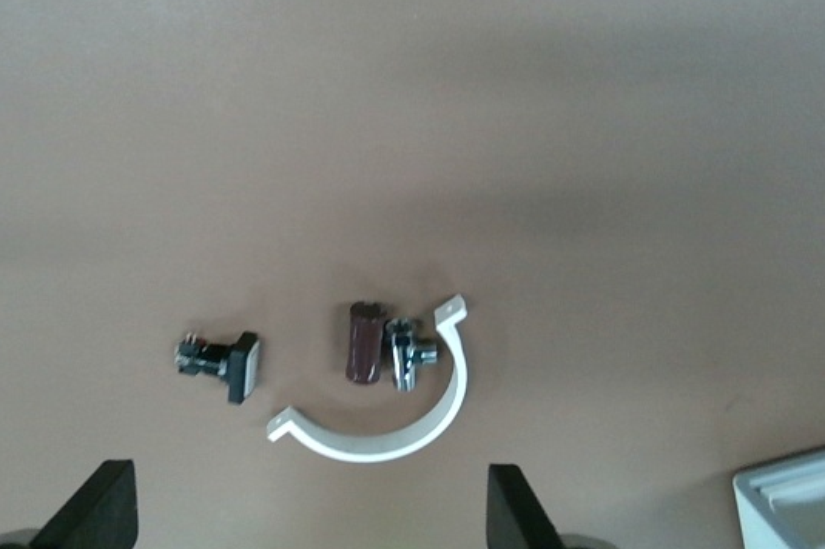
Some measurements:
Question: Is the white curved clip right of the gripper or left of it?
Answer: right

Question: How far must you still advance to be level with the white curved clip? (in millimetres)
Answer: 343

